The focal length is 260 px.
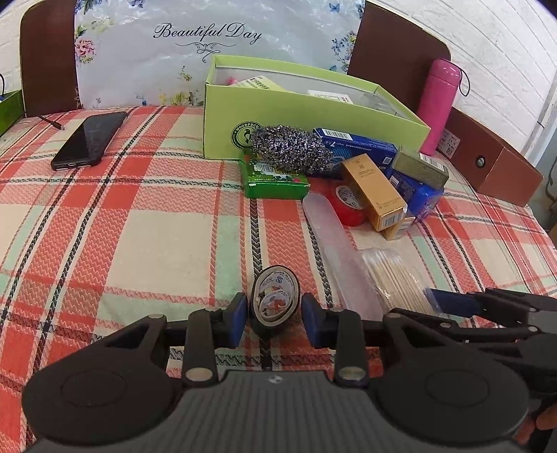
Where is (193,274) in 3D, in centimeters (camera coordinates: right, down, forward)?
(-5.8, 2.7, 17.6)

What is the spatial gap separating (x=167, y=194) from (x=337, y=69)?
350 millimetres

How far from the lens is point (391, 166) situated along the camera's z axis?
9.97 inches

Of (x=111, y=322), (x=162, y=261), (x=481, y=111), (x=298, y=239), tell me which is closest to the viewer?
(x=111, y=322)

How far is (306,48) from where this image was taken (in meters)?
0.34

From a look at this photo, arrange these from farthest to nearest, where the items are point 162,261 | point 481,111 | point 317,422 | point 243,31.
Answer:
point 481,111 > point 243,31 > point 162,261 > point 317,422

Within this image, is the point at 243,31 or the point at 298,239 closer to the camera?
the point at 298,239

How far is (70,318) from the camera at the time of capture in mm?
129

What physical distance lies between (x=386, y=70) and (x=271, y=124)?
11.82 inches

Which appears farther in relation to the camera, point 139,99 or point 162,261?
point 139,99

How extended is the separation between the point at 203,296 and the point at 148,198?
4.48 inches

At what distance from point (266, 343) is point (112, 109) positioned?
0.43m

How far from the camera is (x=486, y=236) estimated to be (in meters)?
0.30

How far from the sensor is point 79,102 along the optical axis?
333 mm

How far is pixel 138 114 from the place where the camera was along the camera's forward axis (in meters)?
0.33

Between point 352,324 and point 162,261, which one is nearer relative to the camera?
point 352,324

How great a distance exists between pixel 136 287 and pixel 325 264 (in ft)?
0.47

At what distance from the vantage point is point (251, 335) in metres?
0.15

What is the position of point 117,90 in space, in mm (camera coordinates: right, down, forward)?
(-277, -255, 341)

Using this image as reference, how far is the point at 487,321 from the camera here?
18.8 cm

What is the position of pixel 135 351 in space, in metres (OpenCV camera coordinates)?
(-0.043, 0.036, 0.067)

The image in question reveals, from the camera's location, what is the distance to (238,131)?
0.819ft

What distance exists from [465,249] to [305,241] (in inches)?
8.85
